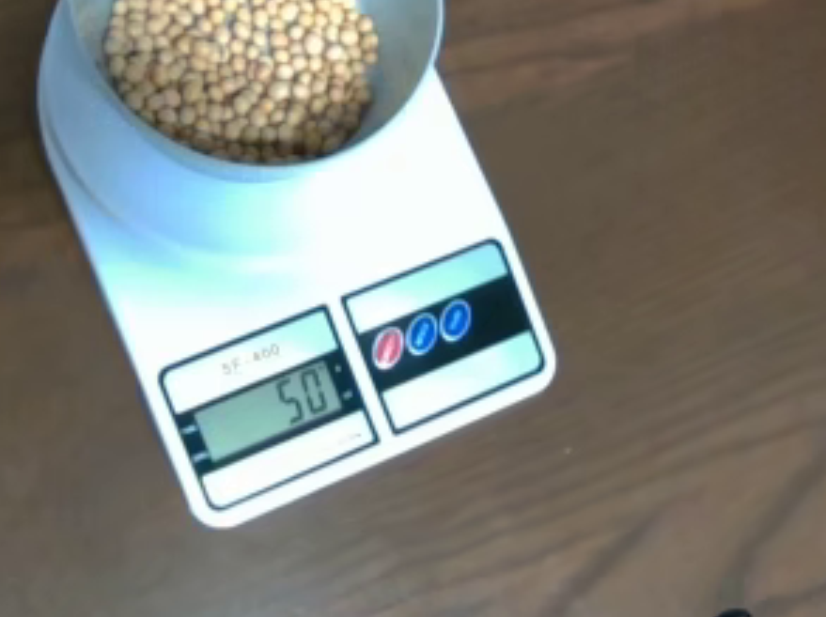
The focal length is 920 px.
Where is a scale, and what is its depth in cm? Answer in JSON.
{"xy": [317, 291], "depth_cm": 33.9}
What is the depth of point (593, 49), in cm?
39.8
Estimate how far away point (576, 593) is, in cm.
36.0
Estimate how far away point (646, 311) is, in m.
0.383
